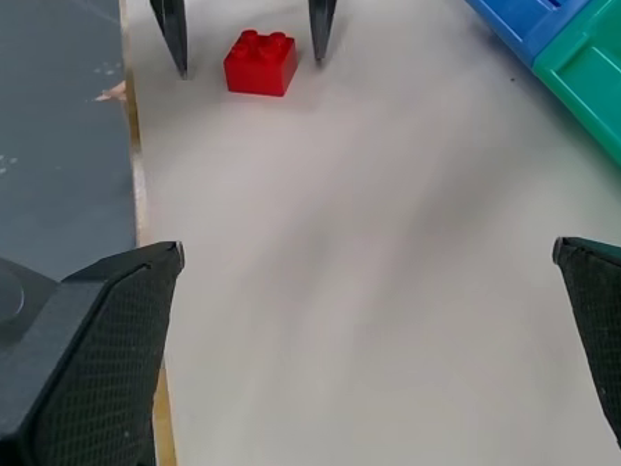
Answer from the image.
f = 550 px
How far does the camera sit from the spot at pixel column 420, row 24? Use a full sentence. Seen from the camera, the spot at pixel column 420, row 24 lies at a depth of 33.8 cm.
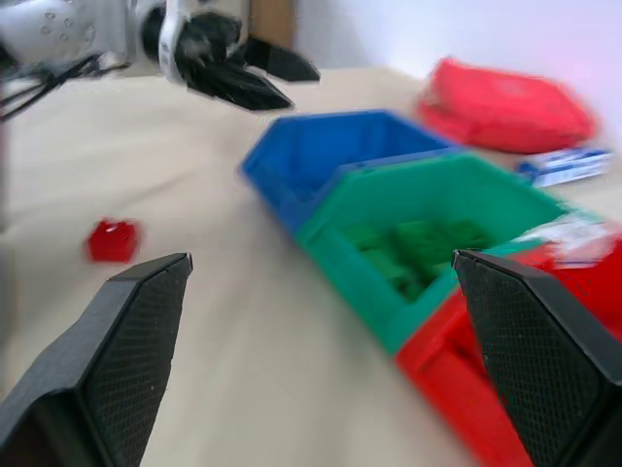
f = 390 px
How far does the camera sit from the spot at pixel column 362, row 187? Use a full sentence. Seen from the camera, the spot at pixel column 362, row 187 lies at a depth of 28.5 cm.
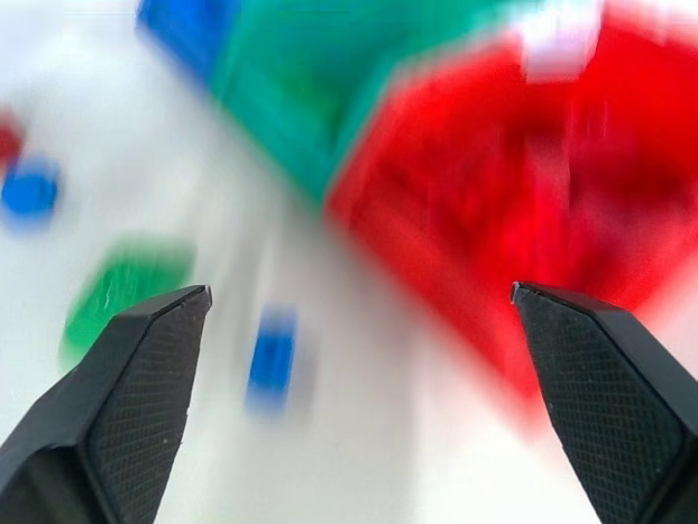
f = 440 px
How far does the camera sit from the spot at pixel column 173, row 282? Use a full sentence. Seen from the camera, the spot at pixel column 173, row 282 lies at a depth of 20.0 cm.
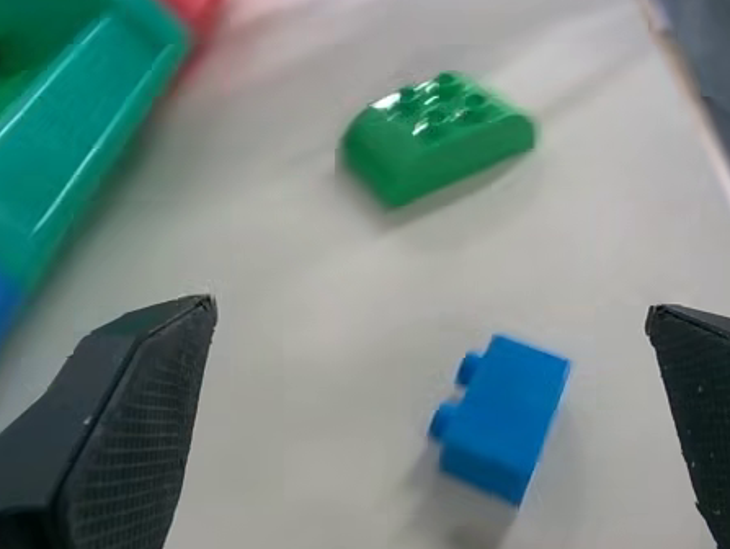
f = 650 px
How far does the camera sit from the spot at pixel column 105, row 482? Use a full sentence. Seen from the camera, the spot at pixel column 105, row 482 lies at a depth of 6.5 cm.
